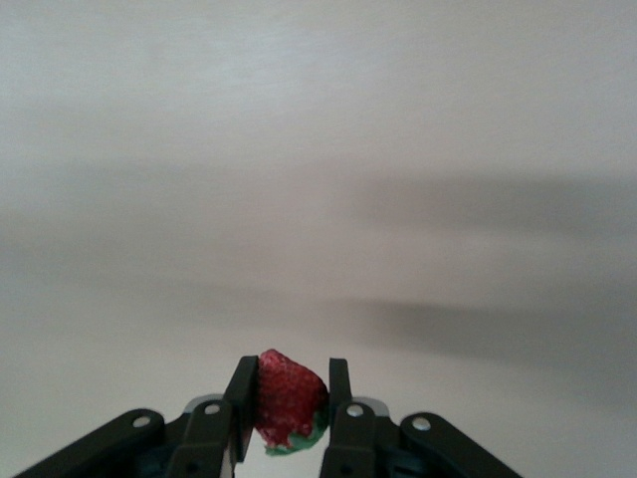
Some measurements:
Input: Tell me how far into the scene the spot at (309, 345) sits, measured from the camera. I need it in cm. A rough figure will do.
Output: roughly 27cm
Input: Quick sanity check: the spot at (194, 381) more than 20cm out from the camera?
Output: yep
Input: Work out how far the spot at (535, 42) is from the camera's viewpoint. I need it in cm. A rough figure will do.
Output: roughly 20cm
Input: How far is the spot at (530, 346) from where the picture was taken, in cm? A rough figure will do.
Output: roughly 24cm
